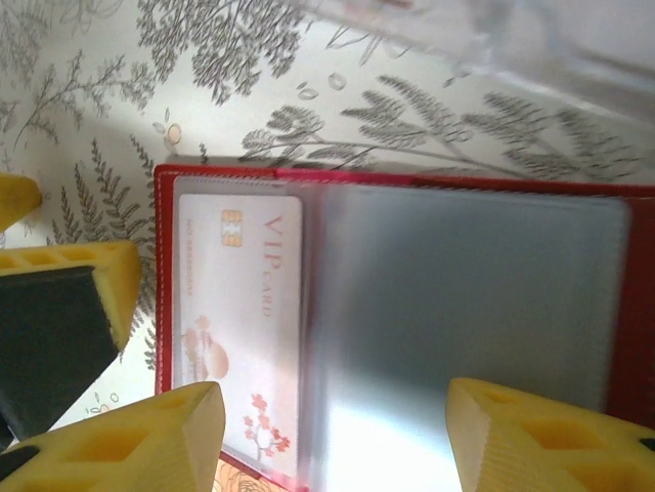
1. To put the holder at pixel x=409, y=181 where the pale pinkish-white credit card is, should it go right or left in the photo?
Left.
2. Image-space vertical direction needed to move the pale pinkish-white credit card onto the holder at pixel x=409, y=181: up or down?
Up.
